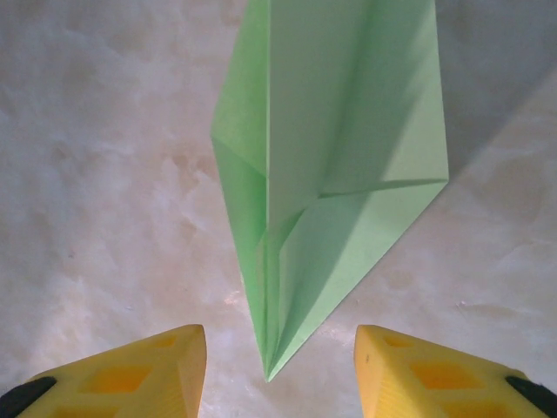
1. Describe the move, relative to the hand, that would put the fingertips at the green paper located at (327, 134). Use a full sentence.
Using the gripper's own axes, the move from the fingertips to the green paper located at (327, 134) is 0.020 m to the right, 0.040 m up and 0.073 m forward.
